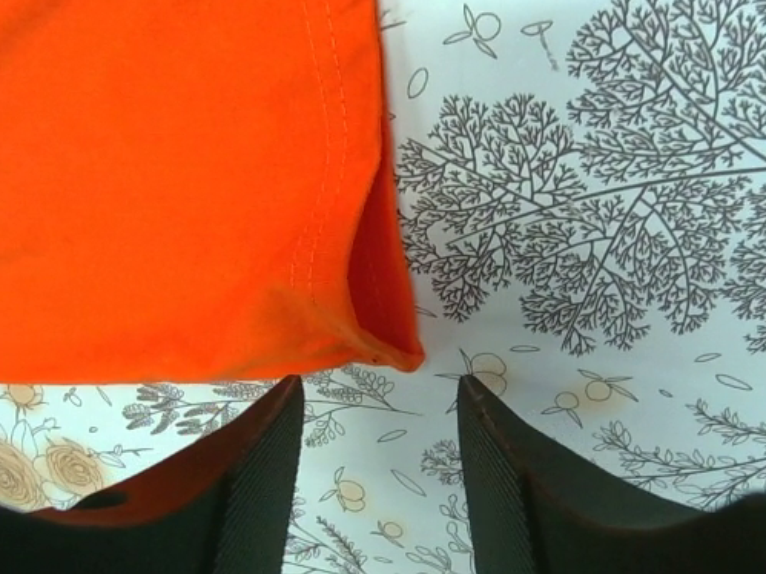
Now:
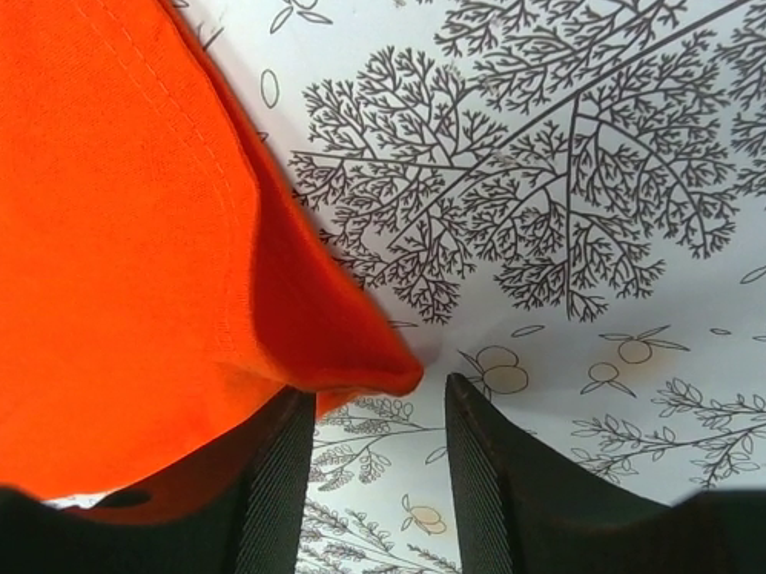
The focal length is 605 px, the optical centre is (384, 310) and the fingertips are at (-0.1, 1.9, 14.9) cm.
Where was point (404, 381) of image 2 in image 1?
[404, 359]
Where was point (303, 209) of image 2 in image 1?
[393, 187]
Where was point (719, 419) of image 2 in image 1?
[634, 463]
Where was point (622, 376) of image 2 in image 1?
[579, 408]
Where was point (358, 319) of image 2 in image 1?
[398, 297]
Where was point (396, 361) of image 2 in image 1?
[409, 342]
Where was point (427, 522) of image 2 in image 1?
[349, 498]
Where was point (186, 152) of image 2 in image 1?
[318, 102]
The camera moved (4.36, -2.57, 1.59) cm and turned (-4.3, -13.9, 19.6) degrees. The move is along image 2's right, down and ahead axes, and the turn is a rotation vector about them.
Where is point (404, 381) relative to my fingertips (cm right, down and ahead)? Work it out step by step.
In image 1: (404, 359)
Lens distortion: small
With the camera's turn undone = (404, 359) rotated by (4.3, 13.9, -19.6) degrees = (560, 280)
Disparity in x = 560 − 404 = 156 px
Pixels from centre = 560 − 384 = 176 px
Depth = (focal length × move right − pixels from centre × move ahead) / disparity = (605 × 4.36 − 176 × 1.59) / 156 = (2637.8 − 279.84) / 156 = 2357.96 / 156 = 15.1 cm
Right of the camera = (x − centre x) × depth / focal length = (404 − 384) × 15.1 / 605 = 0.5 cm
Down from the camera = (y − centre y) × depth / focal length = (381 − 310) × 15.1 / 605 = 1.8 cm
Offset = (right, down, depth) − fingertips = (0.5, 1.8, 15.1) − (-0.1, 1.9, 14.9) = (0.6, -0.1, 0.2) cm
Would the fingertips close on that exact spot? yes
